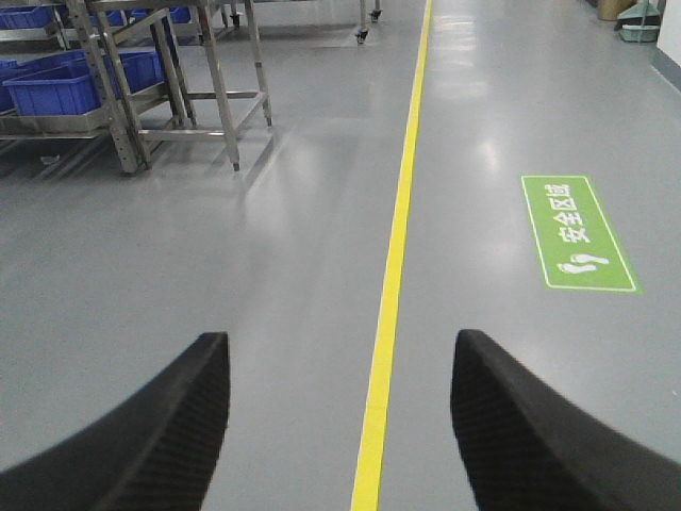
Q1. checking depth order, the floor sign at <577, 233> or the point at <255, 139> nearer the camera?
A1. floor sign at <577, 233>

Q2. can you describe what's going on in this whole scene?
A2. it's an indoor space with a shiny grey floor, split by a long yellow line running away from the camera. there are metal racks with plastic containers at the upper left and a green marking with white characters and footprints on the right. two dark gripper fingers poke in from the bottom.

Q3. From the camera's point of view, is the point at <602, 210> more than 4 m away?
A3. no

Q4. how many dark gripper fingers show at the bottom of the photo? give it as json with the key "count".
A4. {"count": 2}

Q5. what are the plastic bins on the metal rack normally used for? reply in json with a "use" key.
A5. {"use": "holding and carrying parts or goods"}

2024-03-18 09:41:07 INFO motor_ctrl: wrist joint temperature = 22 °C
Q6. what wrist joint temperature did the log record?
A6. the log recorded a wrist joint temperature of 22 °C.

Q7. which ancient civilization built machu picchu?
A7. the inca

